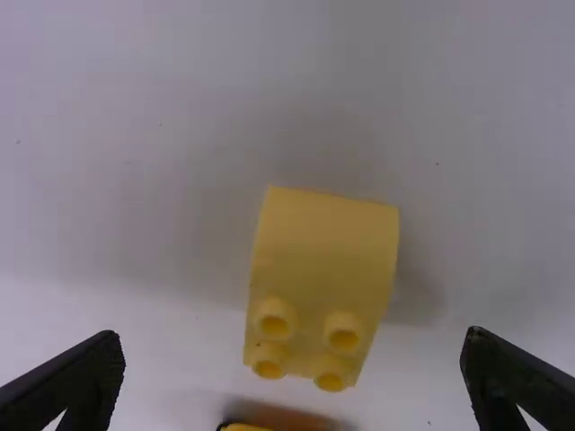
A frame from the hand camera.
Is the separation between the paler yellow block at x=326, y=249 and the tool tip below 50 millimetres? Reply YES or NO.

YES

